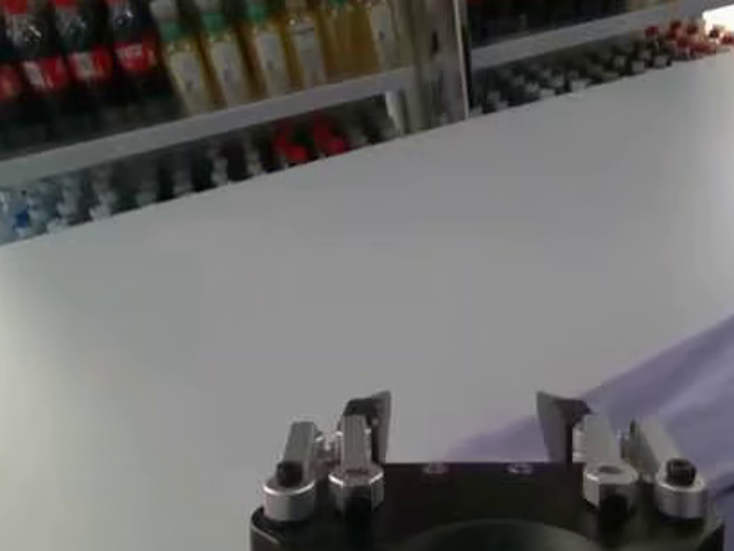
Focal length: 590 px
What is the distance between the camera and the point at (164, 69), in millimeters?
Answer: I'd estimate 1054 mm.
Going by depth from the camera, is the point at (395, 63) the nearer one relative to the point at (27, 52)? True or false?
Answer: false
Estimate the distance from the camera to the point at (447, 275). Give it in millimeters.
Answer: Somewhere near 437 mm.
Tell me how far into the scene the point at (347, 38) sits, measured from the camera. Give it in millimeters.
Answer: 1102 mm or so.
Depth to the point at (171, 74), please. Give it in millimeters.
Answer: The depth is 1054 mm.
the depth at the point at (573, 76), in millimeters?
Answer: Approximately 1372 mm.
